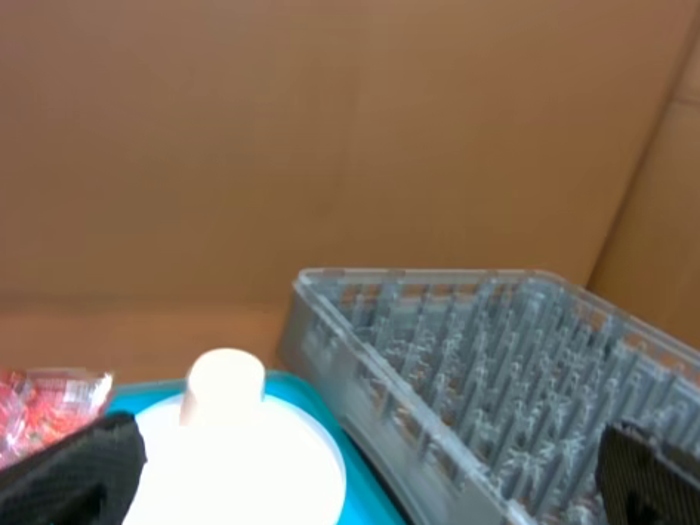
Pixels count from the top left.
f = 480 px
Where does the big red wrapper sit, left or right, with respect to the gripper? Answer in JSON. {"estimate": "left"}
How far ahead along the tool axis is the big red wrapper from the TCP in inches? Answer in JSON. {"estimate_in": 7.9}
